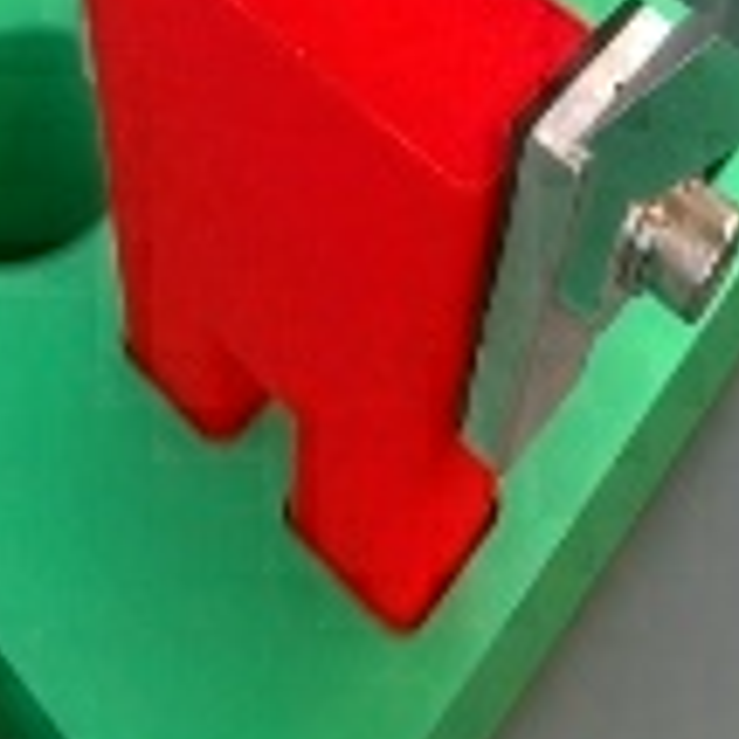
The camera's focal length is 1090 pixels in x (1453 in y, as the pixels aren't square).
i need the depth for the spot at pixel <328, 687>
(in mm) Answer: In this image, the depth of the spot at pixel <328, 687> is roughly 156mm.
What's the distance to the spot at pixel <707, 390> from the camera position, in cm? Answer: Measured from the camera, the spot at pixel <707, 390> is 23.2cm away.
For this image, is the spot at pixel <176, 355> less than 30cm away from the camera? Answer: yes
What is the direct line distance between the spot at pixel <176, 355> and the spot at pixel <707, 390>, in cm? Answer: Between the spot at pixel <176, 355> and the spot at pixel <707, 390>, the distance is 11.7cm.
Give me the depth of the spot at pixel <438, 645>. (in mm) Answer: From the viewpoint of this photo, the spot at pixel <438, 645> is 160mm away.
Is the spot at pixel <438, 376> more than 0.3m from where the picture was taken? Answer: no
